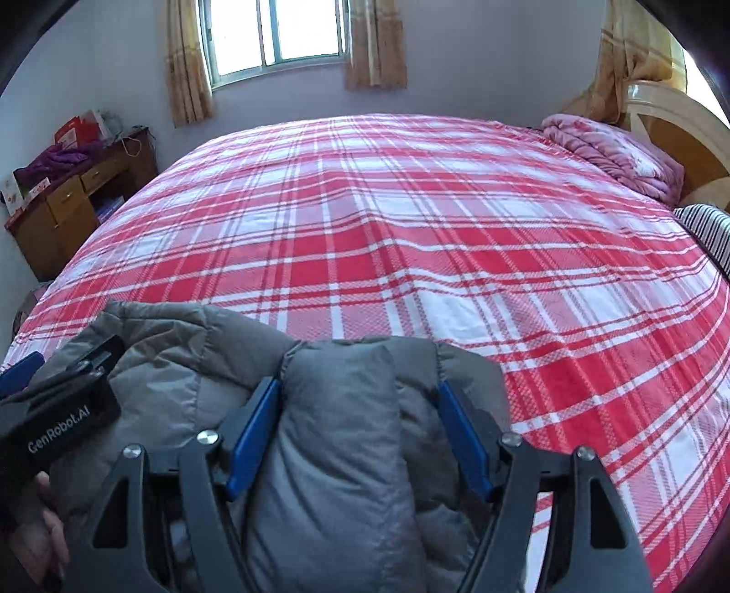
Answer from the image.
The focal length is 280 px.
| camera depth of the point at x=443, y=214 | 11.4 in |
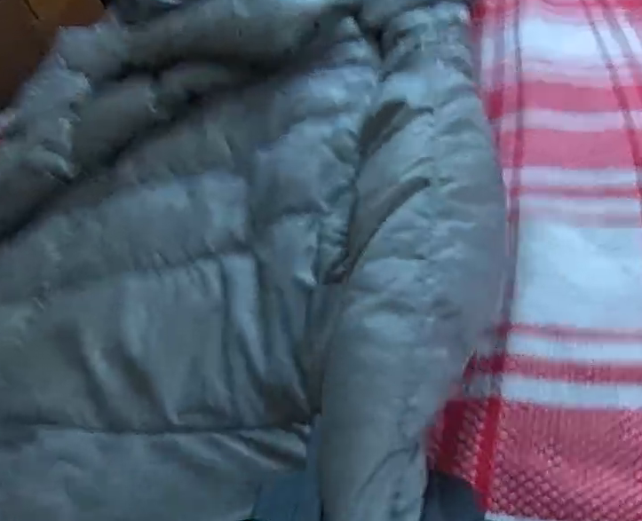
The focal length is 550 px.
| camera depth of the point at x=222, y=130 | 11.2 in |
